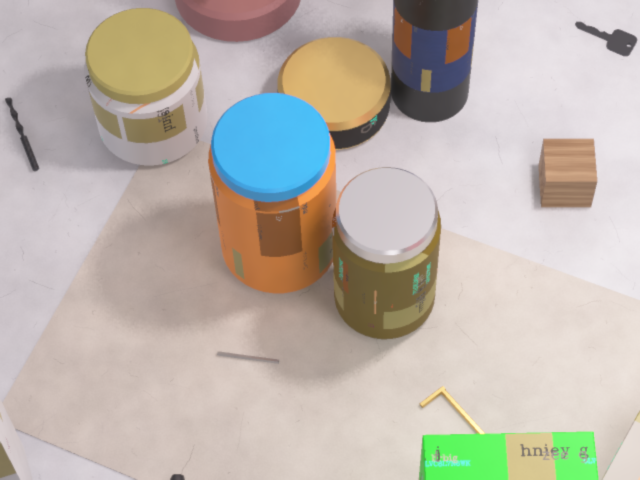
Any idea how far the can @ x=340, y=87 is from the surface at x=463, y=103? Approx. 9.8 cm
what depth is the surface at x=554, y=164 at Approx. 115.1 cm
Q: distance between the surface at x=377, y=472 and the cube @ x=567, y=172? Approx. 25.8 cm
Let me know the depth of the can @ x=340, y=87. Approx. 119.0 cm
